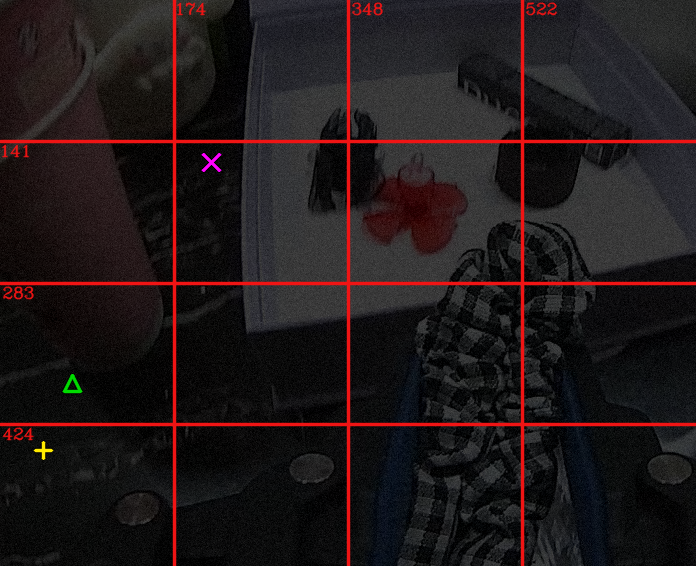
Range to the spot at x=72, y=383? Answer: 257 mm.
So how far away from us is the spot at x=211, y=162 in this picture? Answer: 342 mm.
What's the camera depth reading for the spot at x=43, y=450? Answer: 237 mm.
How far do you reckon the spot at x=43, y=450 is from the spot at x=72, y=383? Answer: 36 mm.
